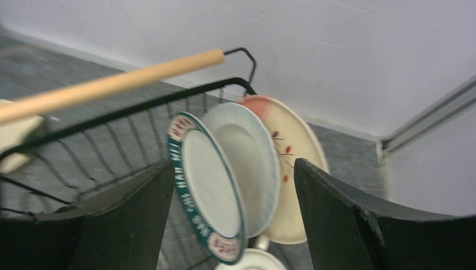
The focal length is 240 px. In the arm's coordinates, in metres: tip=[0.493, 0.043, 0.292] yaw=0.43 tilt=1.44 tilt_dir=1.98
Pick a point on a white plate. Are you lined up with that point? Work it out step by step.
White plate: pixel (237, 129)
Spot straight below the gripper: (212, 229)
Gap right in the picture: about 0.023 m
Gap up in the picture: about 0.116 m
Picture right, in the arm's axes = (cos(yaw), sin(yaw)) = (cos(0.43), sin(0.43)) = (0.909, 0.417)
Picture up, in the arm's axes = (-sin(yaw), cos(yaw)) = (-0.417, 0.909)
Move = gap right * picture right + gap up * picture up = 0.023 * (0.909, 0.417) + 0.116 * (-0.417, 0.909) = (-0.027, 0.115) m
New position = tip + move = (0.493, 0.043) + (-0.027, 0.115) = (0.466, 0.158) m
Length of the move = sqrt((-0.027)^2 + 0.115^2) = 0.118 m
Lined up (within 0.02 m)? 0.118 >= 0.02, so no
